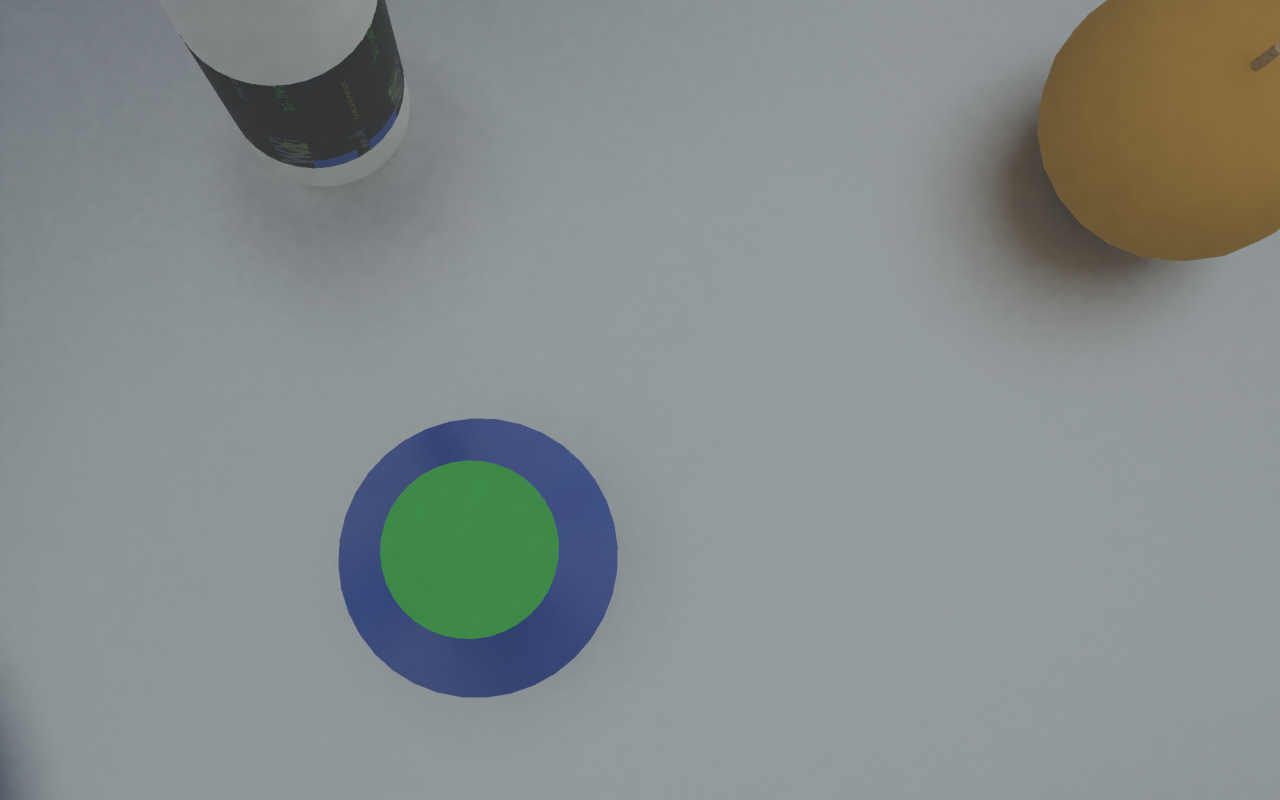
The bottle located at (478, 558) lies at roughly 0.225 m from the camera.
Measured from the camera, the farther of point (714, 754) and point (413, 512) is point (714, 754).
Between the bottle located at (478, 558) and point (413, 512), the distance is 0.013 m.
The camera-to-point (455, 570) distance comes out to 0.225 m.
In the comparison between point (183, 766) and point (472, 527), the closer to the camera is point (472, 527).
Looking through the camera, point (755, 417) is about 0.343 m away.
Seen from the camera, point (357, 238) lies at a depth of 0.343 m.
